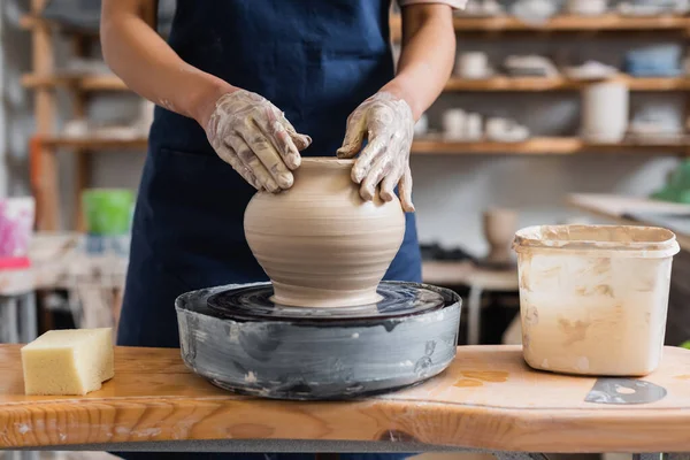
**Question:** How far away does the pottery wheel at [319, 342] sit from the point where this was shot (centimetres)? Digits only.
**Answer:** 115.5

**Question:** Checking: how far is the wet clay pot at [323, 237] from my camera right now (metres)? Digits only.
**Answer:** 1.242

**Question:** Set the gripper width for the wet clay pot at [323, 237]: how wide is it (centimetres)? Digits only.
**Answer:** 16.4

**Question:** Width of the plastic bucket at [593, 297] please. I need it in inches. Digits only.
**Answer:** 6.4

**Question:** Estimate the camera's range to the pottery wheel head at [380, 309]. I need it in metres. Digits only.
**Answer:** 1.232

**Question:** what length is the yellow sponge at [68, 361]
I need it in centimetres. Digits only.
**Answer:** 9.3

